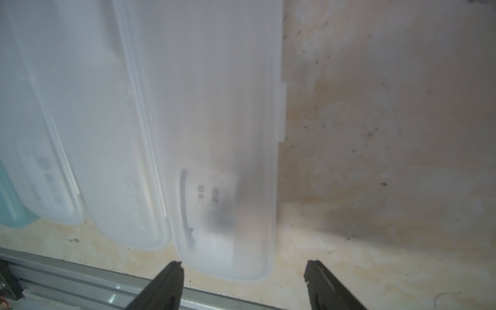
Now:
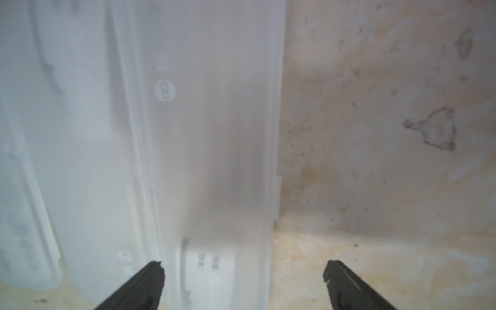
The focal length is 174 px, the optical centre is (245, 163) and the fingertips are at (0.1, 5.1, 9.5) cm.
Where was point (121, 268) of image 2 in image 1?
[128, 201]
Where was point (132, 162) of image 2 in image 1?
[127, 81]
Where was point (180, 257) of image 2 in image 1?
[180, 188]
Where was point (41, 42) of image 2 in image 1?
out of view
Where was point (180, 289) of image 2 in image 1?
[183, 224]
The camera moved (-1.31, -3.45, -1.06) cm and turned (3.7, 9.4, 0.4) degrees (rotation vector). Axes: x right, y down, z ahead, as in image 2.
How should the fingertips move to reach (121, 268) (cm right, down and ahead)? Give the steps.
Match in image 1: (128, 201)
Lens distortion: small, but non-square pixels can throw off triangulation
Depth: about 12.6 cm
Right of the camera: about -9.0 cm
Down from the camera: about 7.0 cm
Offset = (right, down, depth) - fingertips = (-9.0, 7.0, 12.6) - (0.1, 5.1, 9.5) = (-9.1, 1.9, 3.1) cm
Would closing now pinch that exact spot? no
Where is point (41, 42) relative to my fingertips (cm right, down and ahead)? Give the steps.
Match in image 1: out of view, so can't triangulate
Depth: about 8.9 cm
Right of the camera: about -10.4 cm
Down from the camera: about -5.8 cm
Offset = (right, down, depth) - fingertips = (-10.4, -5.8, 8.9) - (0.1, 5.1, 9.5) = (-10.5, -10.9, -0.6) cm
Would closing now pinch that exact spot? no
